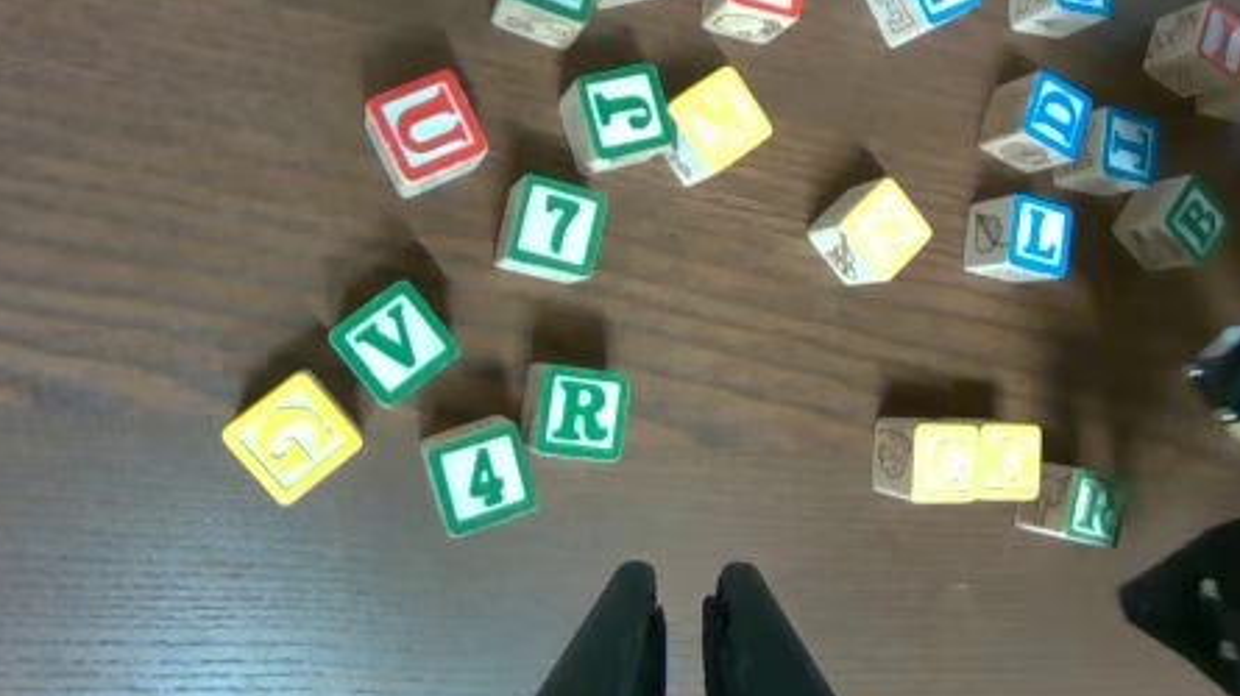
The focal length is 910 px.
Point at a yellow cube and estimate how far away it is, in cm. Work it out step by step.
Position in the image: (720, 123)
Endpoints: (666, 154), (753, 99)
Size in pixels = sqrt((753 - 666)^2 + (154 - 99)^2) = 103 px
Physical size ≈ 3.7 cm
Distance from the camera = focal length * physical size / size in pixels = 910 * 3.7 / 103 = 32.7 cm
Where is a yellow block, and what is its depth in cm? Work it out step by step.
Position in the image: (887, 232)
Endpoints: (861, 203), (912, 254)
Size in pixels = sqrt((912 - 861)^2 + (254 - 203)^2) = 72 px
Physical size ≈ 2.9 cm
Distance from the camera = focal length * physical size / size in pixels = 910 * 2.9 / 72 = 36.7 cm
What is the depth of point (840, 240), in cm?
35.1
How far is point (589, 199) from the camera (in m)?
0.309
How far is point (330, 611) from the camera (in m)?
0.303
